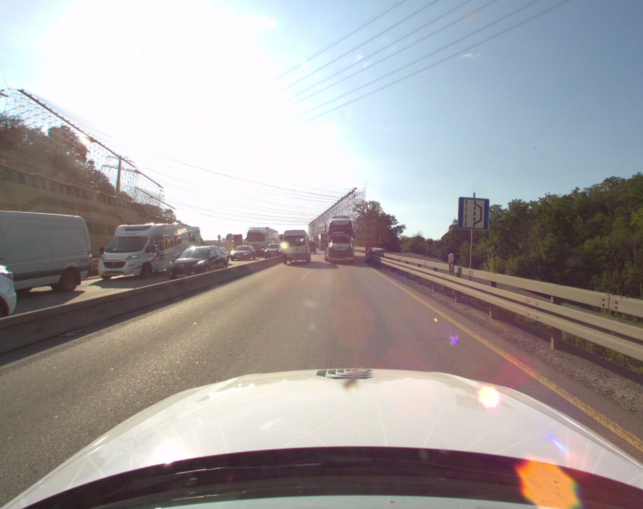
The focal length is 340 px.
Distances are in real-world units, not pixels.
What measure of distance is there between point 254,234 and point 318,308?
38.9 meters

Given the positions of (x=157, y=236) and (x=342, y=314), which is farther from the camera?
(x=157, y=236)

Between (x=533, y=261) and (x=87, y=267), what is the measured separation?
71310 millimetres

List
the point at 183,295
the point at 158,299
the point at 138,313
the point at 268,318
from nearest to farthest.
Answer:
the point at 268,318 → the point at 138,313 → the point at 158,299 → the point at 183,295

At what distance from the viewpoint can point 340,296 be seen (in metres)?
9.98

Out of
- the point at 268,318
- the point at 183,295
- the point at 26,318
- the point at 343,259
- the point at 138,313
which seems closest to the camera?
the point at 26,318

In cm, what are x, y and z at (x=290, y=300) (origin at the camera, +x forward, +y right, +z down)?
(942, -84, 123)

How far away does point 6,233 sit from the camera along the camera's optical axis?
10123 millimetres

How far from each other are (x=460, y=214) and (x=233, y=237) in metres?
44.2

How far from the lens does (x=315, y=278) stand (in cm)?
1520

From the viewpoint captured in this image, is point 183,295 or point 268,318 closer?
point 268,318

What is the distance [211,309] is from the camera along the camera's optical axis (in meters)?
8.53

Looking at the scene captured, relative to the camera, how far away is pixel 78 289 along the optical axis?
13.6m

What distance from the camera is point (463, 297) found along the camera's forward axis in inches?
410

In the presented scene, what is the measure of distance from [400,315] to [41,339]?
6.37 m

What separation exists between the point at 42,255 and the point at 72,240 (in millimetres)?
1360

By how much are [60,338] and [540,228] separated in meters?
85.7

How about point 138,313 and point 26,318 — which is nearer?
point 26,318

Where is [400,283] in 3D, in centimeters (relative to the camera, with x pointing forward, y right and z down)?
(1266, 298, 108)

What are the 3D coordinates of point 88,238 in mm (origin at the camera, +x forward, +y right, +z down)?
(13339, -8749, -634)

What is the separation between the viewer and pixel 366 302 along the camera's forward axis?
8.77m

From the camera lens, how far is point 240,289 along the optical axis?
12410mm

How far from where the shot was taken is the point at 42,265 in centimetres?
1123
